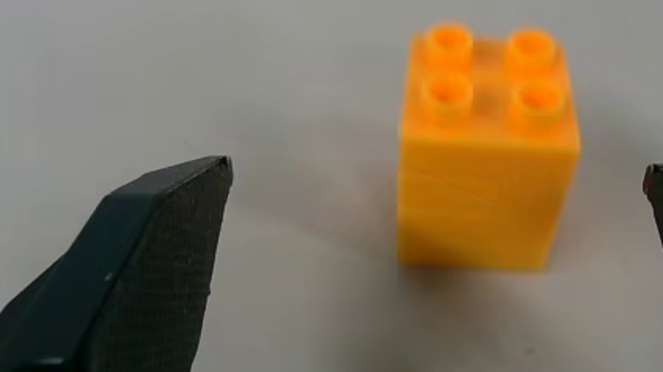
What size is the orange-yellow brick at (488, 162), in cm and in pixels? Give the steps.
Real size ≈ 4.7 cm
Endpoints: (482, 265), (496, 39)
Apparent size = √((496 - 482)² + (265 - 39)²) = 226 px
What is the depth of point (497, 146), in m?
0.112
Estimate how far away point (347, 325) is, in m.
0.124
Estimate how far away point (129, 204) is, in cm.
7.3
